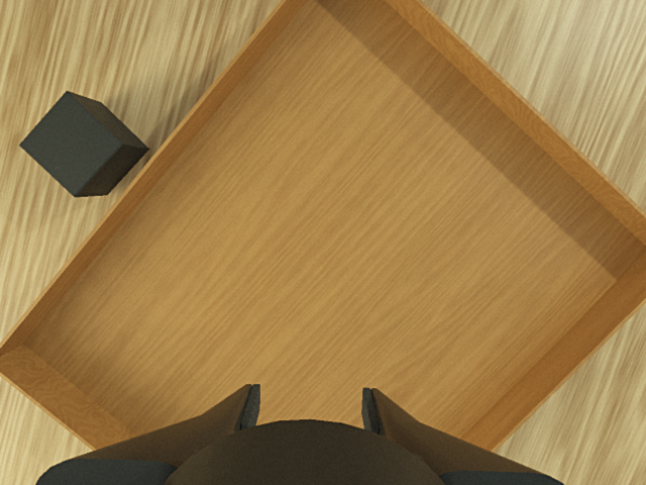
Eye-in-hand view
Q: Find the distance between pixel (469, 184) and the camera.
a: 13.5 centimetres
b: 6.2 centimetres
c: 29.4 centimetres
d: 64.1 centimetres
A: c
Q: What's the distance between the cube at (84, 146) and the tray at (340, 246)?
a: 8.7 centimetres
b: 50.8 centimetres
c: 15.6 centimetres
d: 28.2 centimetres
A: c
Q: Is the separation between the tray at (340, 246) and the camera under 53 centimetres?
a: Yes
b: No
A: a
